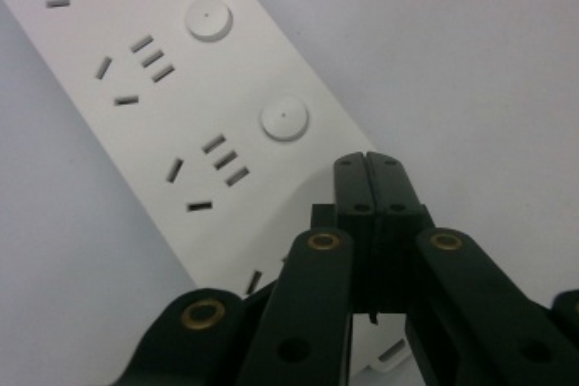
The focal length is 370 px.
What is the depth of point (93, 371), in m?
0.134
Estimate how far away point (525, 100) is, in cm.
14.5
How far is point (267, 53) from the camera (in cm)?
11.9
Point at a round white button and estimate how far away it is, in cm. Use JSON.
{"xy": [284, 118], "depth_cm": 11.5}
